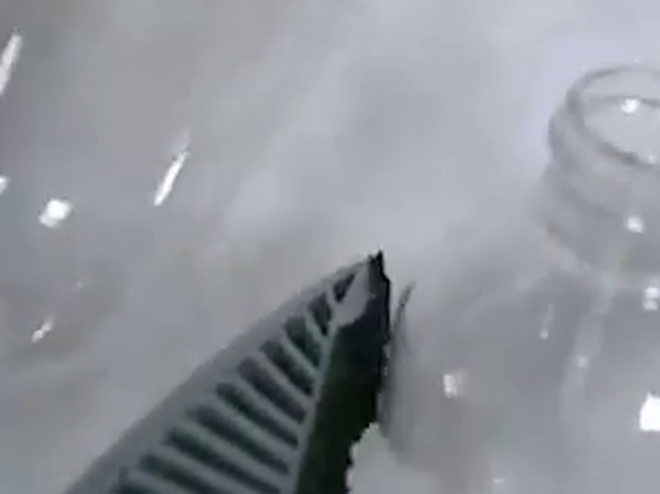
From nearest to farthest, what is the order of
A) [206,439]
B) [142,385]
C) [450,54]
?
1. [206,439]
2. [450,54]
3. [142,385]

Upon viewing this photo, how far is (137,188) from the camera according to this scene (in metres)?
0.14

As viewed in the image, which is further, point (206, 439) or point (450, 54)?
point (450, 54)

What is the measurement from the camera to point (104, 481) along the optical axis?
0.318ft

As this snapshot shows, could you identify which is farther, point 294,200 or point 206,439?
point 294,200

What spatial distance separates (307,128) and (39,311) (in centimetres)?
4.8

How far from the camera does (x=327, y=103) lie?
13.2 centimetres

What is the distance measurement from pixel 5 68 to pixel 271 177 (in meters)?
0.04

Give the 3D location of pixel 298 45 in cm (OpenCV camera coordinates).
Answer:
(-0.4, -2.6, 12.9)

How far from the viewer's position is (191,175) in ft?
0.46

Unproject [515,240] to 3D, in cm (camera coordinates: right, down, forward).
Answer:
(2.4, -0.1, 13.1)

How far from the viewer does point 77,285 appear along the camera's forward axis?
5.86 inches

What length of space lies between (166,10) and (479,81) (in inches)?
1.60

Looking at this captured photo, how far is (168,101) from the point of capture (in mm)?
135

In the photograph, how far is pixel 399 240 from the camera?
0.453ft

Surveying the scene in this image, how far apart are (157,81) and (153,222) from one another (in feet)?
0.07

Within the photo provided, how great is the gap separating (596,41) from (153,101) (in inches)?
2.29

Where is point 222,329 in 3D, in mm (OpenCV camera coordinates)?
(-15, 11, 149)

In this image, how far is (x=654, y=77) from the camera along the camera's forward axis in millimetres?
123

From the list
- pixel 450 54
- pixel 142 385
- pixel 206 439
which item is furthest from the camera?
pixel 142 385

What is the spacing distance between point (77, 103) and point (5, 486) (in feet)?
0.21

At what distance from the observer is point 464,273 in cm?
13.4
